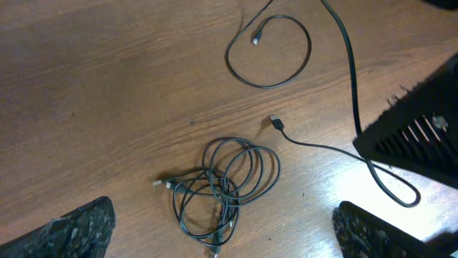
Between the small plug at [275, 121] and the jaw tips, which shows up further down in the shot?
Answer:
the jaw tips
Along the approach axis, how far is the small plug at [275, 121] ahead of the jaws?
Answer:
11.1 in
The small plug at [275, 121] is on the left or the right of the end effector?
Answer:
right
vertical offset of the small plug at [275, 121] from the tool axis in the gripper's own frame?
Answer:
3.4 in down
